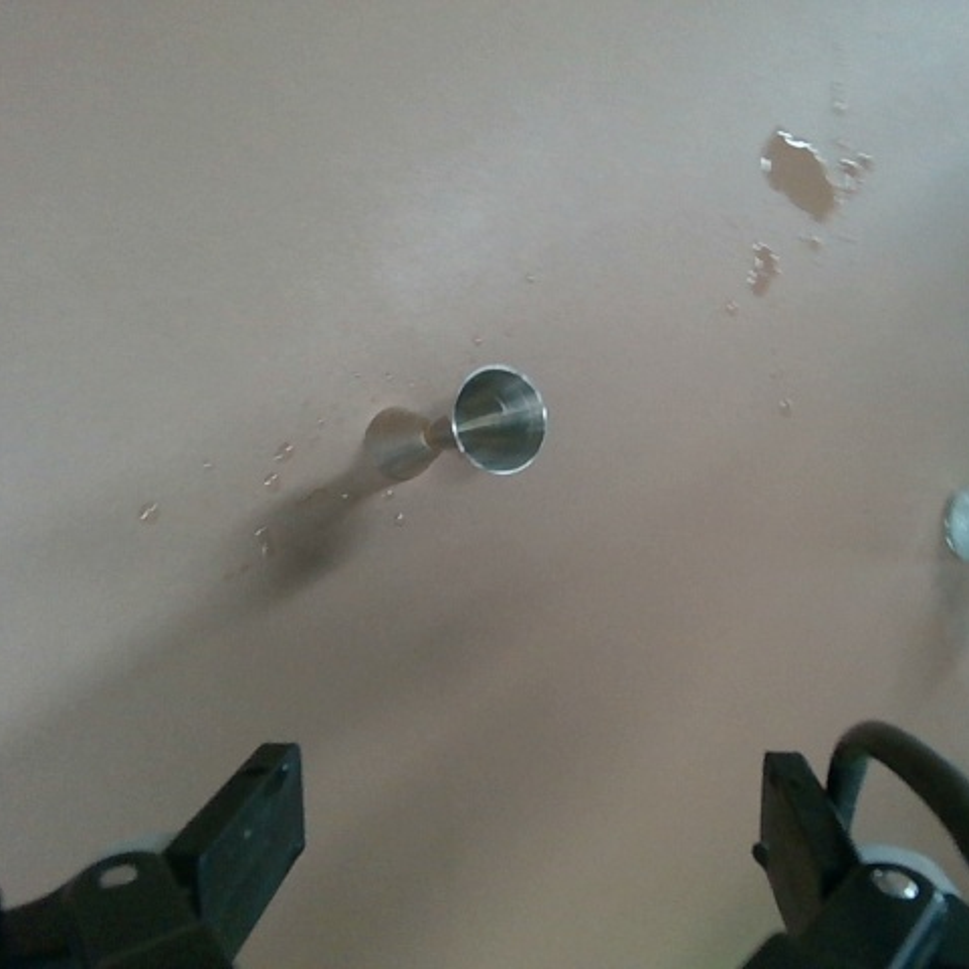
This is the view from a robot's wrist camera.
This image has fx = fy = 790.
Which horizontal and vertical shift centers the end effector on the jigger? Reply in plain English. Needs 0.028 m to the left and 0.077 m up to point at the jigger.
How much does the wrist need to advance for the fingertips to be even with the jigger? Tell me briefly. Approx. 0.200 m.
